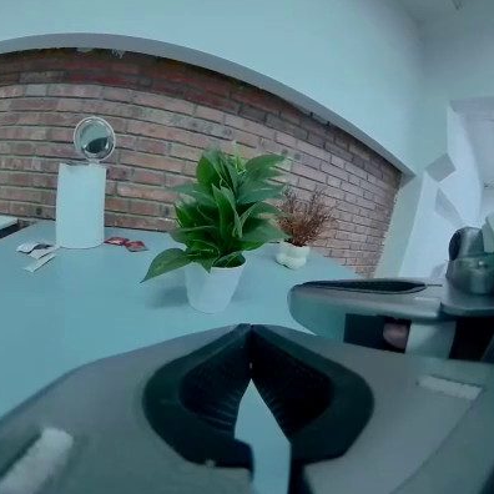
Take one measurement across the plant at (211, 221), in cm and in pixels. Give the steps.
Actual size ~ 16.4 cm
Edges: (208, 150), (214, 266)
Apparent size = sqrt((214 - 208)**2 + (266 - 150)**2) = 116 px
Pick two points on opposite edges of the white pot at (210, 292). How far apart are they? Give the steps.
Actual size ~ 7.7 cm
Edges: (187, 287), (234, 289)
Apparent size = sqrt((234 - 187)**2 + (289 - 287)**2) = 47 px
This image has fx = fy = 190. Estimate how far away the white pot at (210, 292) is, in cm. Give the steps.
Depth = focal length * actual size / apparent size = 190 * 7.7 / 47 = 31.1 cm
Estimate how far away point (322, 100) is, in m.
0.669
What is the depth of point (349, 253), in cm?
118.0
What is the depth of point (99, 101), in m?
0.483
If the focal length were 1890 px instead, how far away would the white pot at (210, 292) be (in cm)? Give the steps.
Depth = focal length * actual size / apparent size = 1890 * 7.7 / 47 = 309.6 cm
